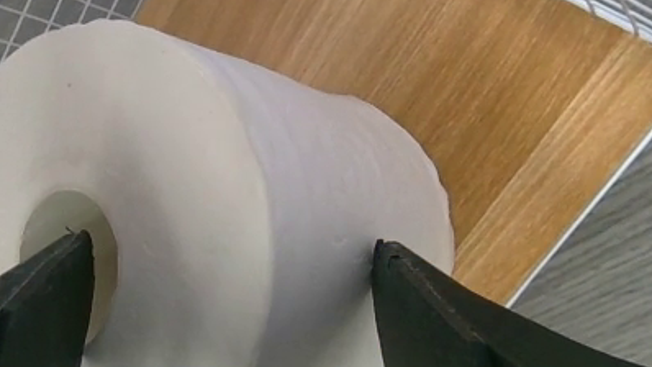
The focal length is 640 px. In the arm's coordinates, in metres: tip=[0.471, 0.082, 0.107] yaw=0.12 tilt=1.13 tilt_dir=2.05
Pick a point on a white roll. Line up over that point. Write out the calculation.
White roll: pixel (233, 190)
Going straight down, the gripper lands at: (232, 258)
Gap right in the picture ≈ 0.020 m
Gap up in the picture ≈ 0.012 m
Picture right, in the arm's axes = (cos(yaw), sin(yaw)) = (cos(0.12), sin(0.12)) = (0.993, 0.120)
Picture up, in the arm's axes = (-sin(yaw), cos(yaw)) = (-0.120, 0.993)
Move = gap right · picture right + gap up · picture up = 0.020 · (0.993, 0.120) + 0.012 · (-0.120, 0.993) = (0.018, 0.014) m
New position = tip + move = (0.471, 0.082) + (0.018, 0.014) = (0.489, 0.096) m
Length of the move = √(0.018² + 0.014²) = 0.023 m
Lined up before the move (within 0.02 m)? 0.023 ≥ 0.02, so no
